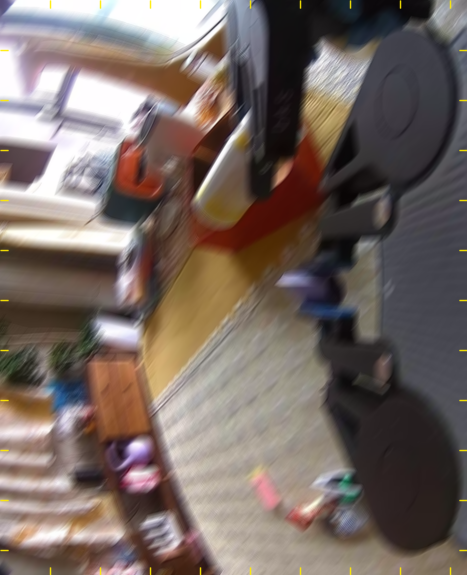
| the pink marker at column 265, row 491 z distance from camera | 0.278 m |
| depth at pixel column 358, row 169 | 0.066 m |
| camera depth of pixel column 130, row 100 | 2.159 m |
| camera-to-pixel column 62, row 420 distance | 1.215 m |
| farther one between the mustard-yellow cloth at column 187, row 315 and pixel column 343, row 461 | The mustard-yellow cloth at column 187, row 315 |
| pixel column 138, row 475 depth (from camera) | 1.214 m |
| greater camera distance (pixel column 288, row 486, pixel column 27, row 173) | Pixel column 27, row 173 |
